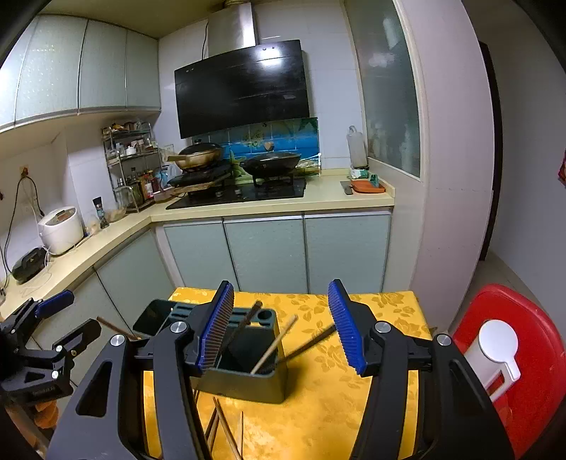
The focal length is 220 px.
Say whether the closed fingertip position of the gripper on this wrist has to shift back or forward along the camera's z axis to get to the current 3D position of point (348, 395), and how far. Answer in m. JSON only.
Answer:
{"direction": "forward", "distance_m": 0.141}

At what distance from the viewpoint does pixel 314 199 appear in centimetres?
90.2

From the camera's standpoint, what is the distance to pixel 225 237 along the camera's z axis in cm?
100.8

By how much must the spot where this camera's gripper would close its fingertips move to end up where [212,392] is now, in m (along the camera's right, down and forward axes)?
(-0.121, 0.243, 0.161)

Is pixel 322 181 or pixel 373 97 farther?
pixel 322 181

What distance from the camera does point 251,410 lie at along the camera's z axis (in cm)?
26.4

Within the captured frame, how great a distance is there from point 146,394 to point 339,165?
4.729 ft

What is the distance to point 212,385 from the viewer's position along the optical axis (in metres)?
0.268

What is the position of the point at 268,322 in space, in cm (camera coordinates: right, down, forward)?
(-1.6, 11.0, 25.2)

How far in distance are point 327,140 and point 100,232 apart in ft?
4.801

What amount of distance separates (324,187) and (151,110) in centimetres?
133.1

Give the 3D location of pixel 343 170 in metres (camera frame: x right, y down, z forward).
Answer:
(0.402, -0.396, 1.325)

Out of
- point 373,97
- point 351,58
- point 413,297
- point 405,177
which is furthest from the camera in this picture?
point 351,58

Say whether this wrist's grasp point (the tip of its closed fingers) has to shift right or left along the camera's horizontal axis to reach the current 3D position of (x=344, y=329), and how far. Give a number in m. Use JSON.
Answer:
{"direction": "right", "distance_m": 0.027}

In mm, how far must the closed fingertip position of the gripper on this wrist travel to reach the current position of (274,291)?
1012

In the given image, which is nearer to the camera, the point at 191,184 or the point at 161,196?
the point at 191,184

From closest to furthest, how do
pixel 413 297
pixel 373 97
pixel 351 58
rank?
pixel 413 297
pixel 373 97
pixel 351 58

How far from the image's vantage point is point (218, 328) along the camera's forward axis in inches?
3.47

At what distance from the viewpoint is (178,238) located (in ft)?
3.459

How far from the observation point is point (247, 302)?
1.716 ft

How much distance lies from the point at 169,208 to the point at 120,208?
0.392 meters

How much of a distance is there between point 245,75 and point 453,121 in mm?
1117

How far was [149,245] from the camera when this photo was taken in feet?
3.352

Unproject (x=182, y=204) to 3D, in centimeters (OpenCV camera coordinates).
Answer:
(-53.4, -15.0, 109.3)

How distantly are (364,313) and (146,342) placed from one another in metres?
0.095

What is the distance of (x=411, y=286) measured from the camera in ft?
2.199

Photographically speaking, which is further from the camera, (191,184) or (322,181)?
(322,181)
